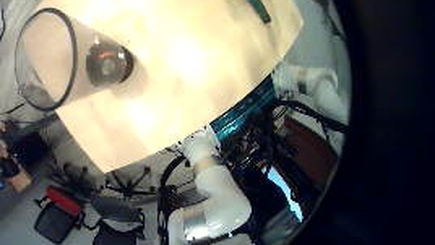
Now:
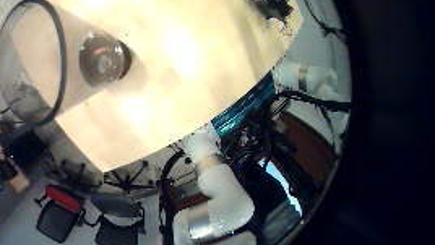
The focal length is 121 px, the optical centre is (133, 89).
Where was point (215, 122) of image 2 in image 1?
[214, 125]
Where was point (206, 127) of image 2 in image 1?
[205, 130]
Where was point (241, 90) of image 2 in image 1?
[240, 93]
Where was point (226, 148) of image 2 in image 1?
[226, 153]
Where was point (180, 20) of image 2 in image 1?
[180, 27]
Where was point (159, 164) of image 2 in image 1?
[161, 170]
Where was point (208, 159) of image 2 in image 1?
[206, 160]
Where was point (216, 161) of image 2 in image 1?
[214, 162]
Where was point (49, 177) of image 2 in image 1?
[51, 179]
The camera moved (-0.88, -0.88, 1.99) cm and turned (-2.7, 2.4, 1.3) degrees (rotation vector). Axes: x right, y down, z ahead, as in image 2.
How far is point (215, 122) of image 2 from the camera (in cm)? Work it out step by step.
Match in image 1: (214, 125)
Lens distortion: too large to triangulate
Estimated depth ≈ 37.4 cm
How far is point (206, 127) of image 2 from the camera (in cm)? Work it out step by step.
Match in image 1: (205, 130)
Lens distortion: too large to triangulate
Estimated depth ≈ 36.0 cm
